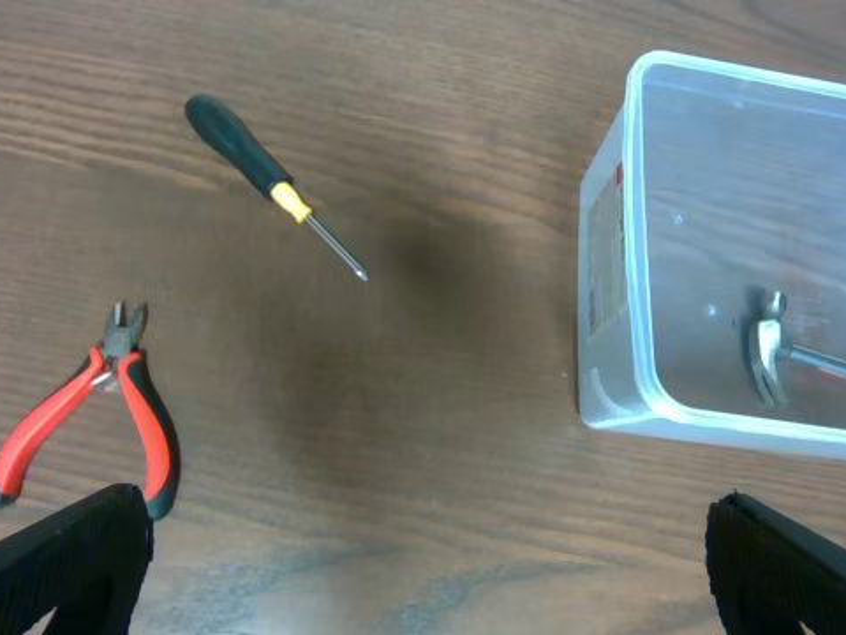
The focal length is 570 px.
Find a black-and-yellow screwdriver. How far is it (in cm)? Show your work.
Position in the image: (221, 129)
Endpoints: (192, 99), (367, 275)
Size in the image = √((367 - 192)² + (275 - 99)²) = 248 px
Real size ≈ 15.2 cm
Distance = focal length · real size / size in the image = 570 · 15.2 / 248 = 34.9 cm
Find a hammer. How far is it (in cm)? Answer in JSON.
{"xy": [769, 343], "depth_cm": 34.1}
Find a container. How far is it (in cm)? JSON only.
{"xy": [788, 184], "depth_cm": 36.9}
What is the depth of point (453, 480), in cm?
29.5
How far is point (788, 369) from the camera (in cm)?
34.4
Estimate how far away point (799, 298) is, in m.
0.361
